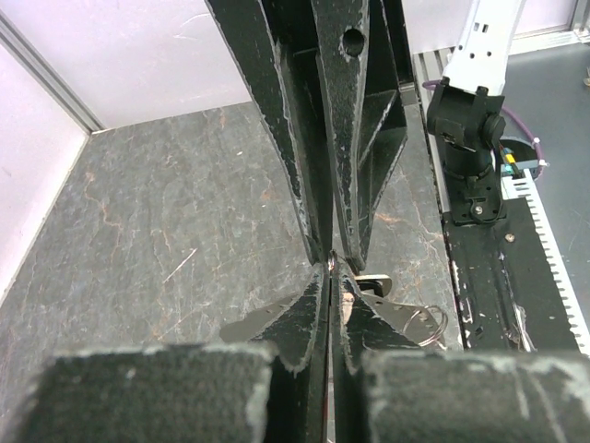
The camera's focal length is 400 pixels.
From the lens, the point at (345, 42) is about 13 cm away.
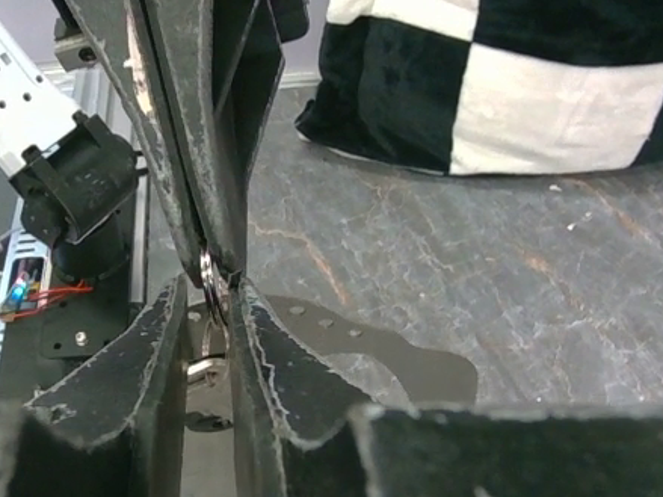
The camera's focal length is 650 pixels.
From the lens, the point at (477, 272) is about 58 cm away.
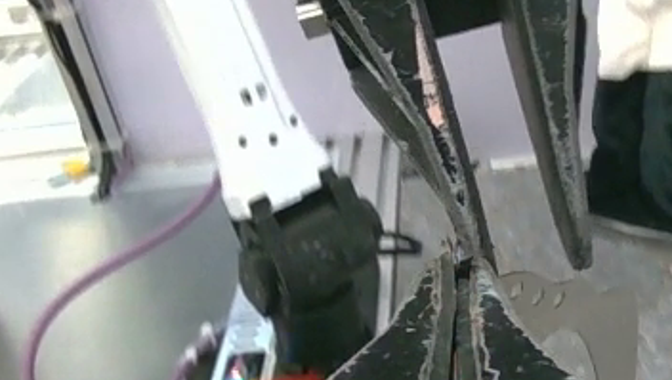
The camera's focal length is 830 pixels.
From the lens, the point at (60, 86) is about 110 cm away.
